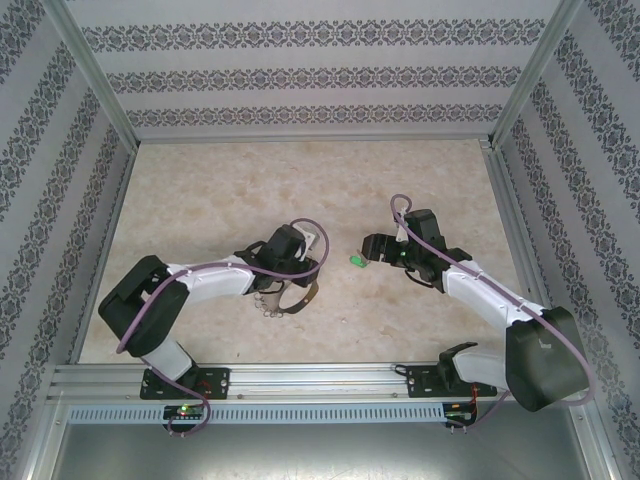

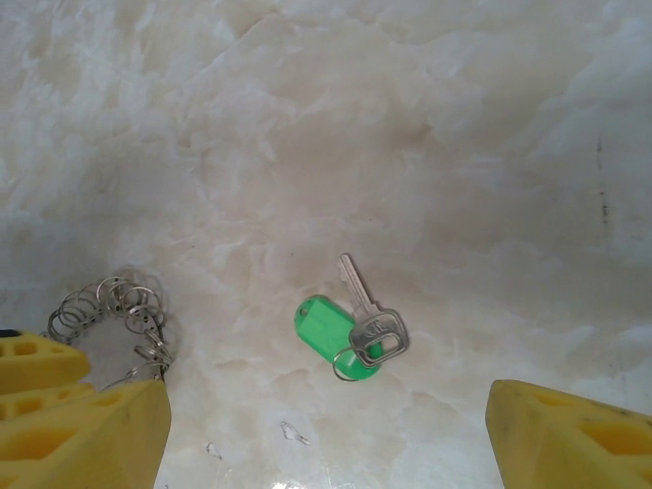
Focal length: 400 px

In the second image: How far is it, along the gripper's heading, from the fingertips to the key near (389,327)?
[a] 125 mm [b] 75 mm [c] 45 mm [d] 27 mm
[b]

